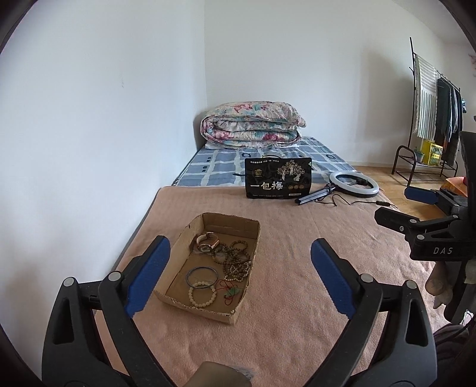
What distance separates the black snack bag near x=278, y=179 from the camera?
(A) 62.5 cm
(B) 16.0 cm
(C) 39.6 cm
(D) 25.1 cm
(A) 62.5 cm
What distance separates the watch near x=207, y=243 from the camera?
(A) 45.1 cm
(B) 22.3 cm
(A) 45.1 cm
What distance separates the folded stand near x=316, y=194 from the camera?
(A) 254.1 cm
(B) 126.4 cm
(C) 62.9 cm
(C) 62.9 cm
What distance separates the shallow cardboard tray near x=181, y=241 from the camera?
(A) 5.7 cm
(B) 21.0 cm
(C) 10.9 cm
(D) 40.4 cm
(D) 40.4 cm
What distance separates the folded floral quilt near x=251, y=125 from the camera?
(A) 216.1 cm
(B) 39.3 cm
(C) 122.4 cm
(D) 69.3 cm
(C) 122.4 cm
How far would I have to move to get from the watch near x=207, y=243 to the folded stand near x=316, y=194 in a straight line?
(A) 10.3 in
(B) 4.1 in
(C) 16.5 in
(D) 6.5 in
(C) 16.5 in
